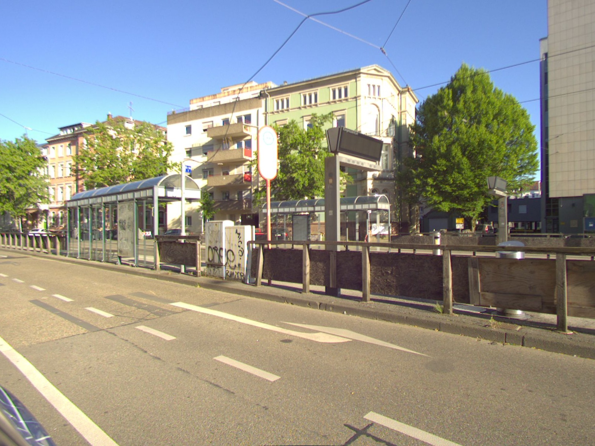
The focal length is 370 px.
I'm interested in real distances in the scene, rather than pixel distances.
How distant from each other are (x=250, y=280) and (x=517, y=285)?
5.67 metres

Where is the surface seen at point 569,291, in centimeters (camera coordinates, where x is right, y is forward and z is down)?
(331, 444, 81)

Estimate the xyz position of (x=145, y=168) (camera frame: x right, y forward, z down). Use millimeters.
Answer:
(-18212, 44901, -6383)

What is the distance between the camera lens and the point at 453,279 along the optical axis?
17.7 feet

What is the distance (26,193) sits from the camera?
5465 cm

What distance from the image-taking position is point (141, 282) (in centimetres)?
1012

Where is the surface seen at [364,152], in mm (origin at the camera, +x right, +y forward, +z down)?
(1407, 7760, -1440)

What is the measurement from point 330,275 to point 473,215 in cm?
3035

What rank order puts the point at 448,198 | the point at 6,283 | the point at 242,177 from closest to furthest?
the point at 6,283 → the point at 448,198 → the point at 242,177

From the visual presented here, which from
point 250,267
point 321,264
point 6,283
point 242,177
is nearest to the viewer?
point 321,264

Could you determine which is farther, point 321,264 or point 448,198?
point 448,198

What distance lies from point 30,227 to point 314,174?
58928 millimetres

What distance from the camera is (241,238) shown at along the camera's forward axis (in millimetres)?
8851

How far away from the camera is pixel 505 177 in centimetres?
2800

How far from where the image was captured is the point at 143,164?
44104mm

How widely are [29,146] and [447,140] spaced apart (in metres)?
61.1

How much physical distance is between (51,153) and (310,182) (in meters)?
52.1

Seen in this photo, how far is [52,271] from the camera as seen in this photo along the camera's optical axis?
13122 mm

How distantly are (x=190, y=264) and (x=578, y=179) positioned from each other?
35.2 m

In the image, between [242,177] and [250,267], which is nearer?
[250,267]

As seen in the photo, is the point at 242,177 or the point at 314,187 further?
the point at 242,177

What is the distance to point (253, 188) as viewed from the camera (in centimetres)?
4148

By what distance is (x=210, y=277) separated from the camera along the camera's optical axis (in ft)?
31.7
